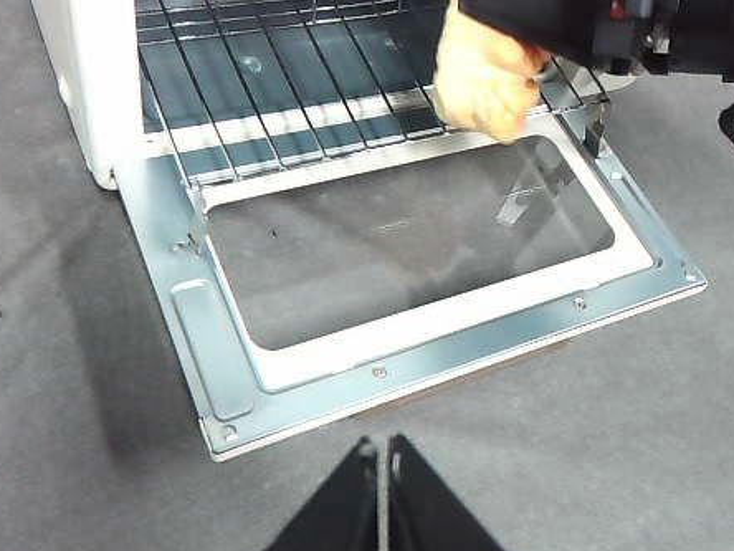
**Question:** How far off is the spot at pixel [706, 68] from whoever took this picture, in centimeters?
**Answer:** approximately 32 cm

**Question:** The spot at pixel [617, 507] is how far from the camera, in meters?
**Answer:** approximately 0.39 m

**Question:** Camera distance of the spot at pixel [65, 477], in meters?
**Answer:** approximately 0.34 m

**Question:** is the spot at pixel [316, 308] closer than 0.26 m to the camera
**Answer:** no

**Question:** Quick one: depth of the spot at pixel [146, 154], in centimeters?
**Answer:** approximately 38 cm

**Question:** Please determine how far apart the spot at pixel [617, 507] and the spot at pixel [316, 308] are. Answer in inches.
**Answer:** approximately 7 in

